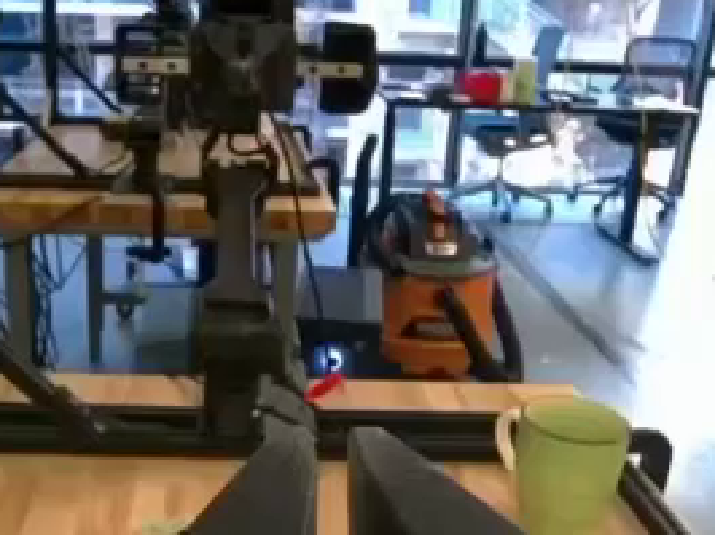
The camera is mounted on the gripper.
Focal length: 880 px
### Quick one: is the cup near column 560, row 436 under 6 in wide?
Yes.

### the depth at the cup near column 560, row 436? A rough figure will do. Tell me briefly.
27 in or so.

